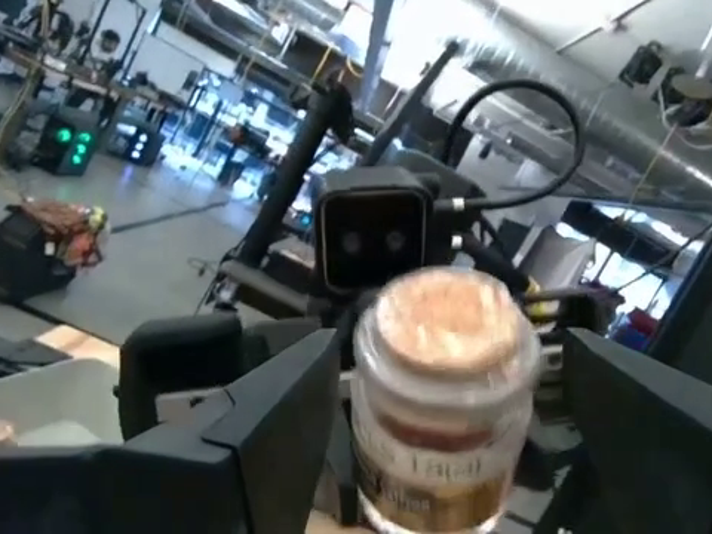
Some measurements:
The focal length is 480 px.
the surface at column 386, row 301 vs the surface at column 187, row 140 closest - The surface at column 386, row 301
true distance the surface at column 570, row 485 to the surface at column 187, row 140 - 4897 millimetres
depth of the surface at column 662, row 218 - 4239 millimetres
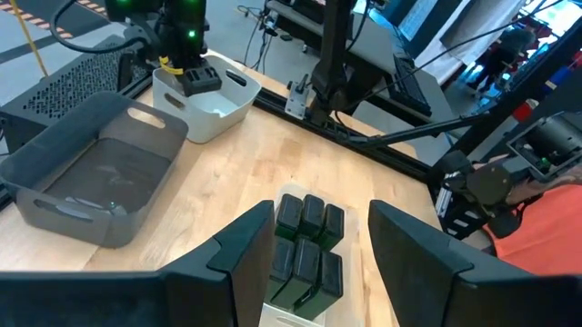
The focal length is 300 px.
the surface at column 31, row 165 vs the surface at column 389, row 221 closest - The surface at column 389, row 221
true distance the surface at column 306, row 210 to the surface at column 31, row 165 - 337 millimetres
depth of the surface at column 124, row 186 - 421 millimetres
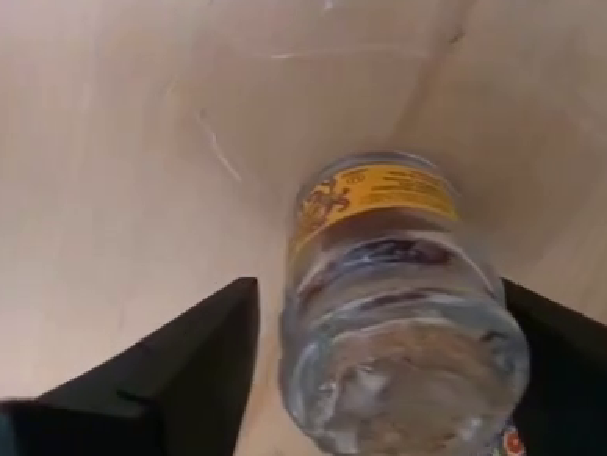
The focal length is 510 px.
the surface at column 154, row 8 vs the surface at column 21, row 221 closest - The surface at column 154, row 8
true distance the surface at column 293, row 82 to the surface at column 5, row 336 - 103 millimetres
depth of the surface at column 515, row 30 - 96 millimetres
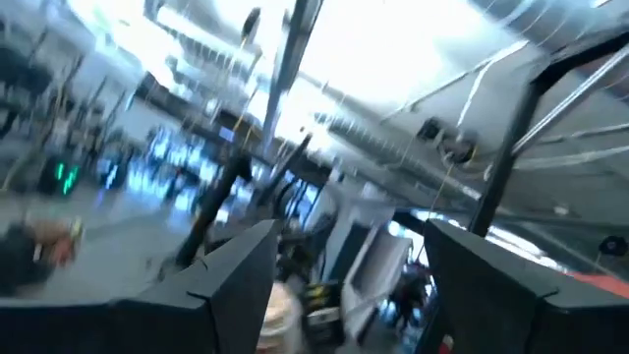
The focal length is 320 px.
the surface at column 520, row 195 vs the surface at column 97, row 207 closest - The surface at column 520, row 195
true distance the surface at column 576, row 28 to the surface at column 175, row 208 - 4630 millimetres
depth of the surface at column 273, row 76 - 3503 millimetres
